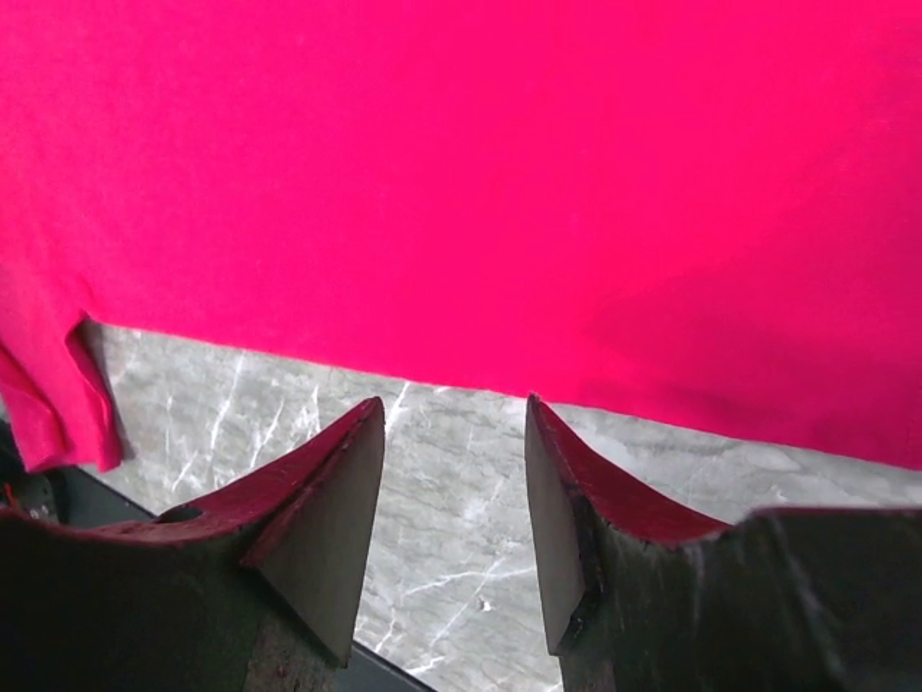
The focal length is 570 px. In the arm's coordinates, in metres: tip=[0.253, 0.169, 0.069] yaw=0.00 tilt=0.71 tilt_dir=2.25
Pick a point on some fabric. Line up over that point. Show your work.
Fabric: at (641, 208)
Where the gripper would land: (537, 348)
Gap right in the image ≈ 0.032 m
Gap up in the image ≈ 0.049 m
Image right, in the arm's axes = (cos(yaw), sin(yaw)) = (cos(0.00), sin(0.00)) = (1.000, 0.000)
Image up, in the arm's axes = (-sin(yaw), cos(yaw)) = (0.000, 1.000)
Move = gap right · image right + gap up · image up = 0.032 · (1.000, 0.000) + 0.049 · (0.000, 1.000) = (0.032, 0.049) m
New position = tip + move = (0.253, 0.169) + (0.032, 0.049) = (0.285, 0.218) m
Distance to move = √(0.032² + 0.049²) = 0.059 m
Lined up before moving (within 0.02 m)? 0.059 ≥ 0.02, so no
